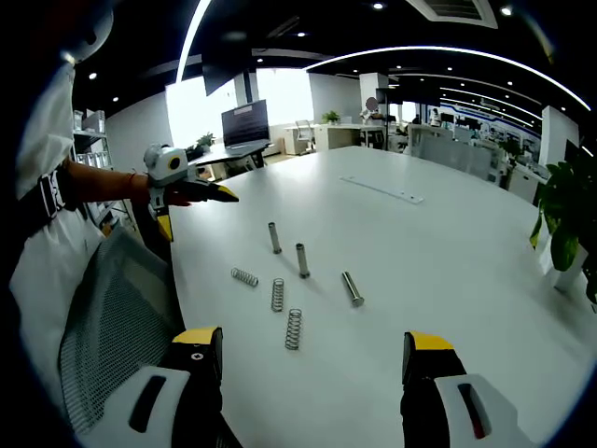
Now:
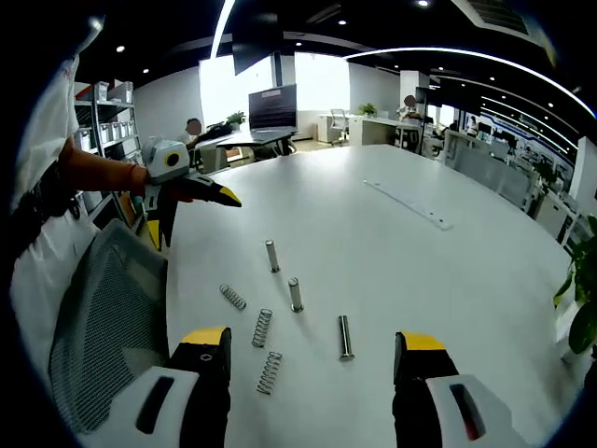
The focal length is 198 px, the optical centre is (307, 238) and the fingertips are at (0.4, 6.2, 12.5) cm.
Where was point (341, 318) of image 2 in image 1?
[344, 274]
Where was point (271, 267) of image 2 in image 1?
[274, 249]
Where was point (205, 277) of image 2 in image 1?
[213, 268]
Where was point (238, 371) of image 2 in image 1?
[263, 336]
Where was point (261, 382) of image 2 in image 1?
[288, 340]
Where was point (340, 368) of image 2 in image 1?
[352, 312]
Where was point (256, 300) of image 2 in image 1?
[265, 277]
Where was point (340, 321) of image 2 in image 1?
[344, 276]
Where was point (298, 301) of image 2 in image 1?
[305, 268]
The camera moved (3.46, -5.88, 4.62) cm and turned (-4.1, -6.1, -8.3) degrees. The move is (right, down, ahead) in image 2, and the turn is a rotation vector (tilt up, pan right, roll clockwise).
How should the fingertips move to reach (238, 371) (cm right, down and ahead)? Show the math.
Same point in image 1: (263, 336)
Lens distortion: too large to triangulate
Depth by eye ≈ 18.5 cm
Right of the camera ≈ -8.1 cm
Down from the camera ≈ 15.6 cm
Offset = (right, down, depth) - fingertips = (-8.1, 15.6, 18.5) - (0.4, 6.2, 12.5) = (-8.5, 9.4, 6.0) cm
If I closed now, would that point be between the fingertips? no
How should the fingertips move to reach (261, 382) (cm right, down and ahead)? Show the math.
Same point in image 1: (288, 340)
Lens distortion: too large to triangulate
Depth by eye ≈ 17.6 cm
Right of the camera ≈ -5.1 cm
Down from the camera ≈ 16.1 cm
Offset = (right, down, depth) - fingertips = (-5.1, 16.1, 17.6) - (0.4, 6.2, 12.5) = (-5.5, 9.9, 5.1) cm
If I closed now, would that point be between the fingertips? no
